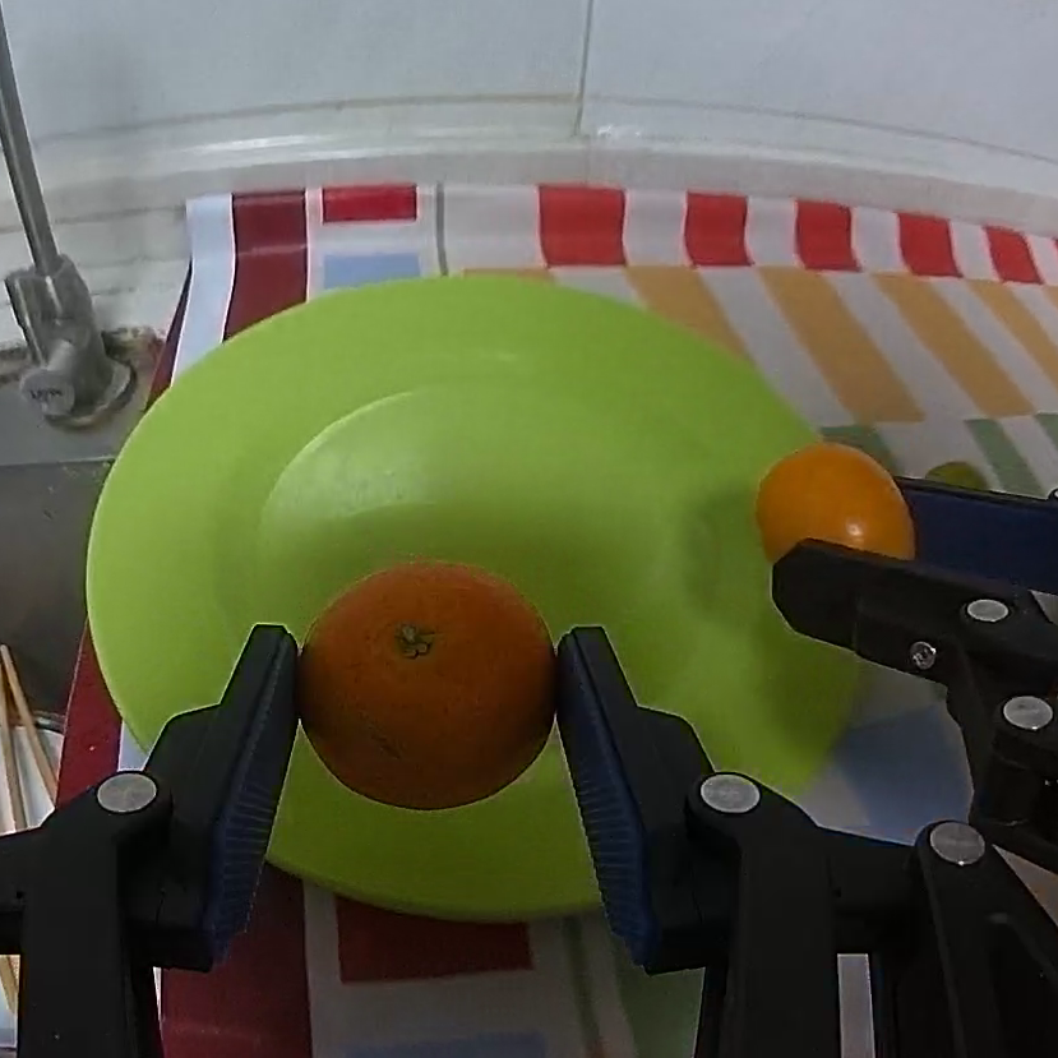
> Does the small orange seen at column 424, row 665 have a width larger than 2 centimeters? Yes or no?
yes
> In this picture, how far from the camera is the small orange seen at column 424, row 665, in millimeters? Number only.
107
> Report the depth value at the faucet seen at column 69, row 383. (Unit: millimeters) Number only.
250
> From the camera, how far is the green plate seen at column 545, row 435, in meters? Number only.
0.250
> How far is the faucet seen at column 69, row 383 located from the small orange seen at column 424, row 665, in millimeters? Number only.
195
